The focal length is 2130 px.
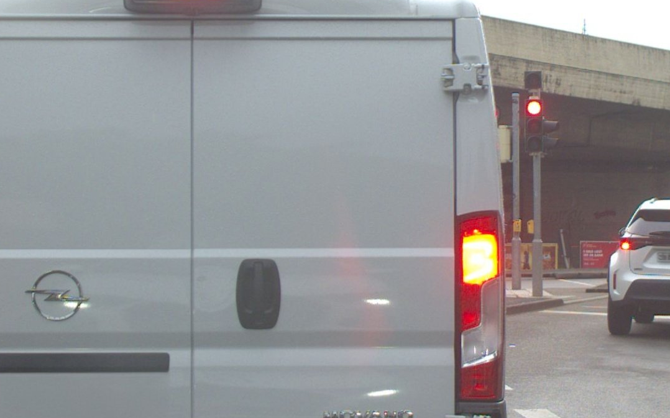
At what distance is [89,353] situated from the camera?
6.72 meters

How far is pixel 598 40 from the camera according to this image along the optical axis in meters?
57.9

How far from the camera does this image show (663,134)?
216 ft

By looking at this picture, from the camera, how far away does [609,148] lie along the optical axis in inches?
2657

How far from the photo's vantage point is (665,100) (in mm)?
60836

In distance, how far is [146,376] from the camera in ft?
21.8

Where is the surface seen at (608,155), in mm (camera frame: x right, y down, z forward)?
(9247, -1789, 72043)

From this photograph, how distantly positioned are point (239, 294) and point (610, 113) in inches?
2256

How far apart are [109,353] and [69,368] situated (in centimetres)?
15

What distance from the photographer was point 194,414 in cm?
671

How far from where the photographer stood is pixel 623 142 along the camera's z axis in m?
64.0

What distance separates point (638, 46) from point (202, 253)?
5390 centimetres

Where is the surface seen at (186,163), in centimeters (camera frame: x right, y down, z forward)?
(-47, -15, 676)

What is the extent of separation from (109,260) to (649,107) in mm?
57126

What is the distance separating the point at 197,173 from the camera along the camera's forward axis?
6.75 meters

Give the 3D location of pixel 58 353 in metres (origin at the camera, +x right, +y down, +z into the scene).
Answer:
(-0.87, 0.45, 6.72)
